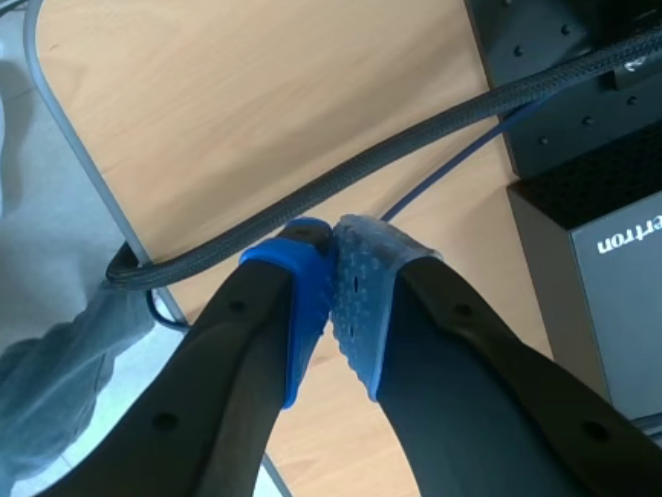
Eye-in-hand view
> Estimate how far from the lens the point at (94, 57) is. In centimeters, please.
32.1
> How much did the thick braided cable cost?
Can't tell from the photo
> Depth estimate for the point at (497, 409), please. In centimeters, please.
7.8
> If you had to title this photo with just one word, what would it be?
Gripper
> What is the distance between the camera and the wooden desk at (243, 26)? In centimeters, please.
33.0
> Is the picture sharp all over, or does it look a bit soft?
It looks a bit soft, with fine details slightly blurred.
